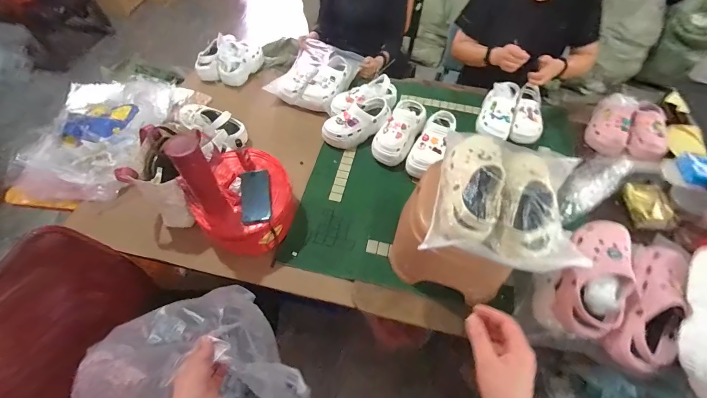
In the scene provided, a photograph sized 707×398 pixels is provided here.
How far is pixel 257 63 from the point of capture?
139.3cm

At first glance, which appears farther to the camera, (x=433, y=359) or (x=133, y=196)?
(x=433, y=359)

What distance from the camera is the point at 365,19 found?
1544 millimetres

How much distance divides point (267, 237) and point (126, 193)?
1.653ft

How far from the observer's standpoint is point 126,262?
103.6 cm

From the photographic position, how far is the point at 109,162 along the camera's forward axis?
1.015 m

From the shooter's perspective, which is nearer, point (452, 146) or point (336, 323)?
point (452, 146)

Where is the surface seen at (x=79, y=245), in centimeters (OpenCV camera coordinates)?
(-73.9, 12.5, 88.9)

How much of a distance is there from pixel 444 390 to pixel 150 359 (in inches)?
46.70

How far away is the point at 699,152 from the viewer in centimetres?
109.8

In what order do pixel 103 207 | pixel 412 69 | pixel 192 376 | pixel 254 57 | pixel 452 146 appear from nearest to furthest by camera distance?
1. pixel 192 376
2. pixel 452 146
3. pixel 103 207
4. pixel 254 57
5. pixel 412 69

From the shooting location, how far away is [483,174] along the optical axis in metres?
0.657

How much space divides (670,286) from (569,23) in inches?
39.82

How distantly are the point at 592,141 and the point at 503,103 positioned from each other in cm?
35.9

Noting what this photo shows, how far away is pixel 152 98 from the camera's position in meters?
1.164

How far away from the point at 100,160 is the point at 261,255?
1.929 feet

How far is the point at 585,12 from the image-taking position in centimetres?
120.1

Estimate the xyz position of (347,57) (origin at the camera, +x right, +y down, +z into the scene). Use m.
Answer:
(-0.026, -0.578, 1.353)

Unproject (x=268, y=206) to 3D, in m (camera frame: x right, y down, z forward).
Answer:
(-0.222, 0.020, 0.861)

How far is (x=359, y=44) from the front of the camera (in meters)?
1.622

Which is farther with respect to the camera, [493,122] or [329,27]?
[329,27]

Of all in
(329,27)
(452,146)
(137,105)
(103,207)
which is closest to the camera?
(452,146)

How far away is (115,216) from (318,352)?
953 millimetres
